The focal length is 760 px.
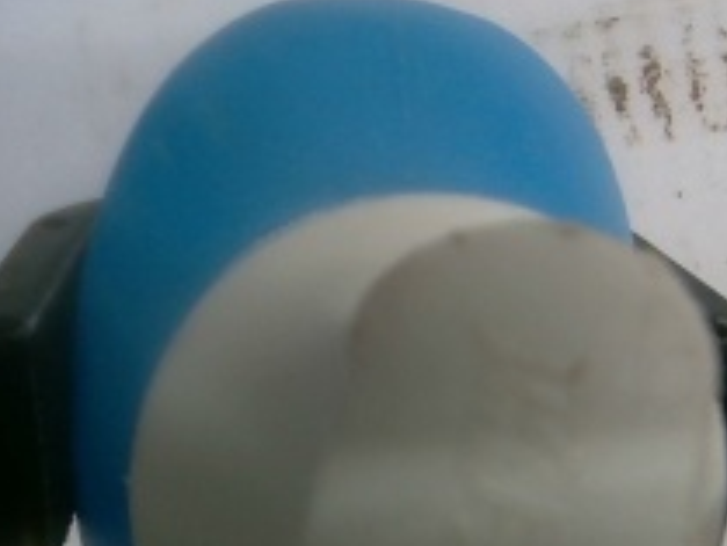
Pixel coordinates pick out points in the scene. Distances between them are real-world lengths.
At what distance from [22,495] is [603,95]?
0.207m

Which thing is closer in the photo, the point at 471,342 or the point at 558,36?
the point at 471,342

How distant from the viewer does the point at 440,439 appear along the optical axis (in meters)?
0.061

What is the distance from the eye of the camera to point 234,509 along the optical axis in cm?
6.2

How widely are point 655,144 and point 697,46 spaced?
0.102 ft

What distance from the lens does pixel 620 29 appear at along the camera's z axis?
0.234 m

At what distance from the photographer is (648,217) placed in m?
0.242

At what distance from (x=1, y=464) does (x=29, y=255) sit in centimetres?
2.5

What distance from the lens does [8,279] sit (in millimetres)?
81

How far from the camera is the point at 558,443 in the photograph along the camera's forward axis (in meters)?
0.063

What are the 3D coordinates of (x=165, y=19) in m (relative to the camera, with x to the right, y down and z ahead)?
(-0.059, -0.075, 0.213)

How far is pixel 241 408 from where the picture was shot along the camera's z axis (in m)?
0.062

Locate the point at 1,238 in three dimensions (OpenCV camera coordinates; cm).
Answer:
(-10.9, -1.0, 21.4)

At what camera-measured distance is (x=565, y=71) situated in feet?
0.765

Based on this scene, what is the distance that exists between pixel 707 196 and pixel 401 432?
21.2 cm

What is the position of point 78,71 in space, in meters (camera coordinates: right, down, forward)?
(-0.084, -0.060, 0.211)

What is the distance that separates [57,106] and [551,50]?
0.148 m

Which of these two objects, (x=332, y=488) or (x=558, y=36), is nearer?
(x=332, y=488)

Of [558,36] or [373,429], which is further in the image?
[558,36]

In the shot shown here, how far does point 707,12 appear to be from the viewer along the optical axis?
23.7 centimetres
